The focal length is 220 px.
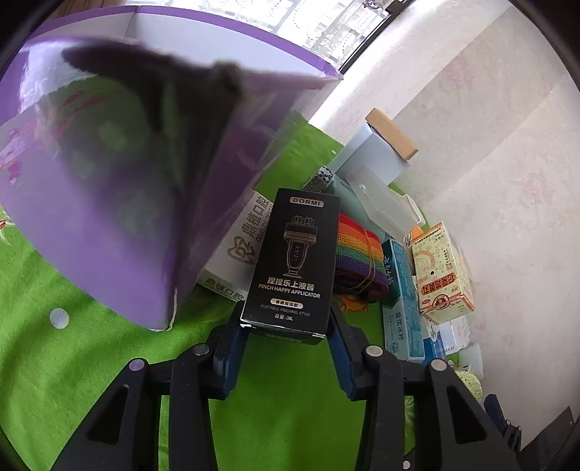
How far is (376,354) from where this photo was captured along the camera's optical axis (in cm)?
7.1

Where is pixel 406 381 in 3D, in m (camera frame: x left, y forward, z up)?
(-0.043, 0.061, -0.046)

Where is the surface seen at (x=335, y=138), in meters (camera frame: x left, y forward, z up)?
(-0.123, 0.509, 0.285)

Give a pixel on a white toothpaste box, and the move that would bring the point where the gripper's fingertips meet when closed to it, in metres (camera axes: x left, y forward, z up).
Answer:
[239,246], offset (0.027, -0.004, 0.037)

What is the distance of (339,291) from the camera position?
16.4 cm

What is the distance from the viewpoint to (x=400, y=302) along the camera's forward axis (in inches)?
6.72

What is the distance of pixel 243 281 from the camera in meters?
0.119

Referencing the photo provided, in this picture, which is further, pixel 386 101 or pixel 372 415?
pixel 386 101

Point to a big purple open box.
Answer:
(119, 203)

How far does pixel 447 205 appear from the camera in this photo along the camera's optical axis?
1.332 feet

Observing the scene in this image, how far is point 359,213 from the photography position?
0.200m

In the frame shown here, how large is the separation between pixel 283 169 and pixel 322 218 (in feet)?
0.384

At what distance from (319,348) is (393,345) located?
0.071 meters

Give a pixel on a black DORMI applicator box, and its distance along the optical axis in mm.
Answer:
(295,265), 108 mm

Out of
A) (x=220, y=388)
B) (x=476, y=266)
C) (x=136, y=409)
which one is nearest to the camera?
(x=136, y=409)

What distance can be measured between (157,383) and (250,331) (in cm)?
5.0

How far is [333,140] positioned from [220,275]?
0.311 metres

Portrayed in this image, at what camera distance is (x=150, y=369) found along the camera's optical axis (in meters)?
0.064

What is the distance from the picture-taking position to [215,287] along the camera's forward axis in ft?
0.393

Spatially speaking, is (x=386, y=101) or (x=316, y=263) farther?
(x=386, y=101)
